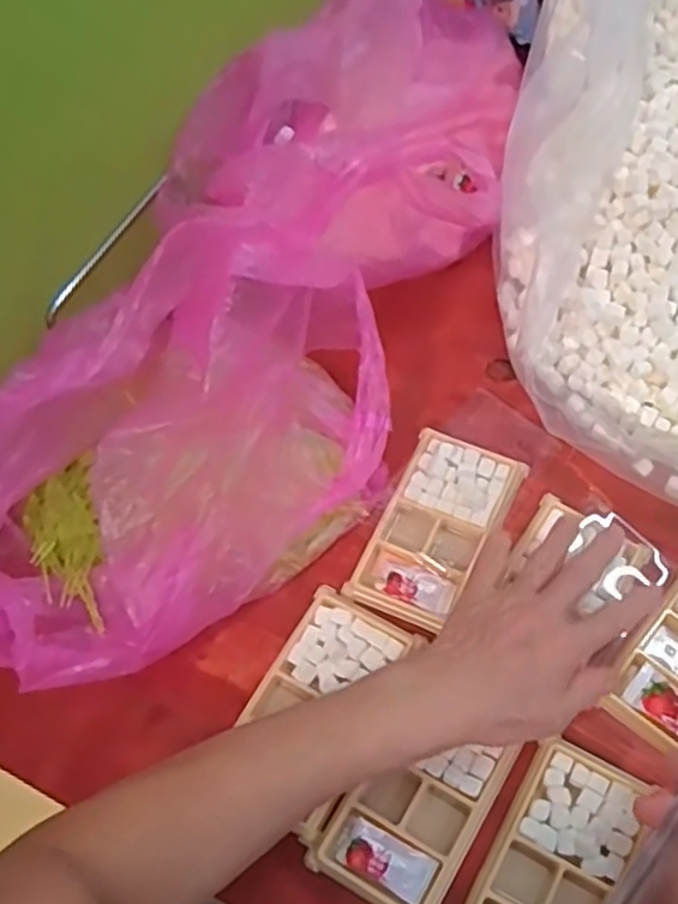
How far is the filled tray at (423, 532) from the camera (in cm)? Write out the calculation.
Edge pixels: (478, 446), (390, 619)
Actual size ≈ 13.2 cm
Size in pixels = √((478 - 390)² + (619 - 446)²) = 194 px
Focal length ≈ 770 px
Depth = focal length · actual size / size in pixels = 770 · 13.2 / 194 = 52.4 cm
